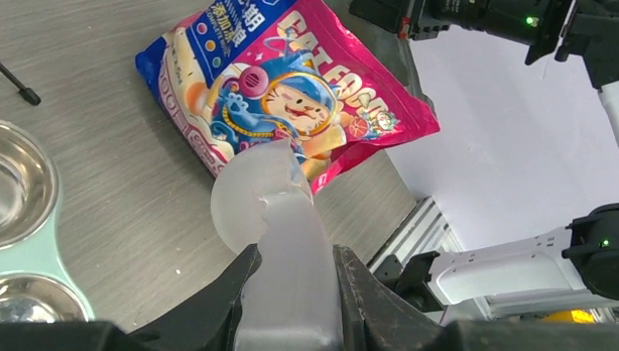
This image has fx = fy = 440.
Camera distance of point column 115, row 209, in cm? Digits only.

52

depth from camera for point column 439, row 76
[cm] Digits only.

84

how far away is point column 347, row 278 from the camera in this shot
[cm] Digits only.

10

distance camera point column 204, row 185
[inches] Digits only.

24

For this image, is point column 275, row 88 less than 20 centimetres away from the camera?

nope

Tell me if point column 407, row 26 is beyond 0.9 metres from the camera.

nope

